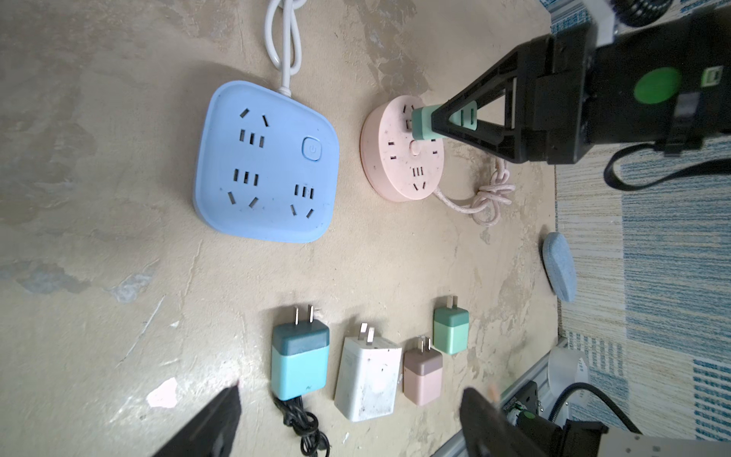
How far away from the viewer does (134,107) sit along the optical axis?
15.2 cm

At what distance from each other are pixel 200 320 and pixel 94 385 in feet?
0.196

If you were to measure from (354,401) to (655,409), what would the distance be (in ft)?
2.308

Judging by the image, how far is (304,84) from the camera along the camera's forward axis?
8.26 inches

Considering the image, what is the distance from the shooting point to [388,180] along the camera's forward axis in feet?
0.812

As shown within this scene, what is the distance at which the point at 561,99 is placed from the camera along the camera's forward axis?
14.4 centimetres

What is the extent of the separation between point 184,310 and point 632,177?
2.574 feet

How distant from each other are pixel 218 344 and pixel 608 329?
2.541 ft

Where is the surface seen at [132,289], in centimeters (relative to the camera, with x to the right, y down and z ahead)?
(-13.5, 3.9, 15.6)

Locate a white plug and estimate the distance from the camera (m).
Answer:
(367, 376), 0.228 m

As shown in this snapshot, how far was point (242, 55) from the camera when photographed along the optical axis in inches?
7.15

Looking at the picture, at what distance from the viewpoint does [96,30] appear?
0.141m

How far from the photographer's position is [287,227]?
0.180 m

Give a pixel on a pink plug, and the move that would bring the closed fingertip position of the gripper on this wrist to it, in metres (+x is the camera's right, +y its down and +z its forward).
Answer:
(423,371), offset (0.078, 0.105, 0.188)

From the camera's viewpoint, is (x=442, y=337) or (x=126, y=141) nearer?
(x=126, y=141)

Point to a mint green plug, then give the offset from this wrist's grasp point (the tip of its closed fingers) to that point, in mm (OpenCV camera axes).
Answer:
[421,125], offset (66, -139, 154)

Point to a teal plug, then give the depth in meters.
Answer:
(300, 358), 0.197 meters

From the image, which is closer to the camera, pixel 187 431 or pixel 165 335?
pixel 187 431

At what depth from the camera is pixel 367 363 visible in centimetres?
22.7

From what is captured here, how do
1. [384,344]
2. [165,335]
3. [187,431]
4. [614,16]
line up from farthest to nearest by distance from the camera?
[384,344] → [165,335] → [614,16] → [187,431]

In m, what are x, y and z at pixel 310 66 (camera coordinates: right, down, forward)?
(-0.035, -0.121, 0.213)

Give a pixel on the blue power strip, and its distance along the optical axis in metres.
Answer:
(268, 162), 0.167 metres
